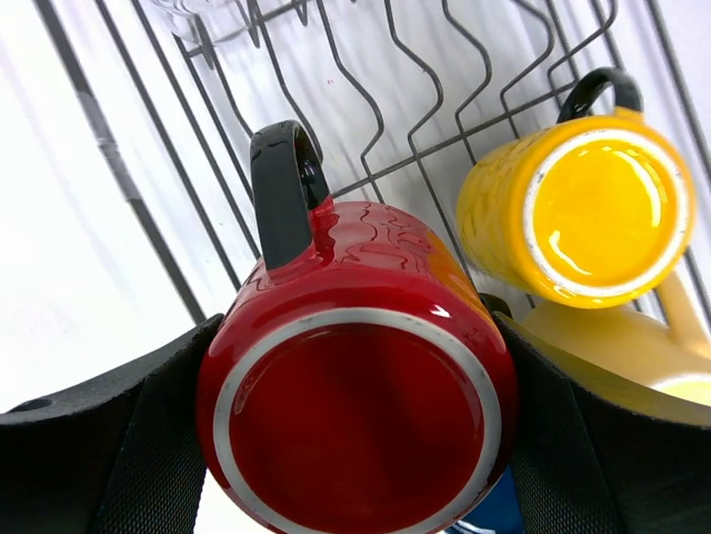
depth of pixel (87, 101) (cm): 27
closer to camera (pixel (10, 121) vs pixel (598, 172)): pixel (598, 172)
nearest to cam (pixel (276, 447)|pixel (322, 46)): pixel (276, 447)
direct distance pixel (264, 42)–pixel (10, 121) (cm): 17
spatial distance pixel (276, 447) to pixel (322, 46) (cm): 25
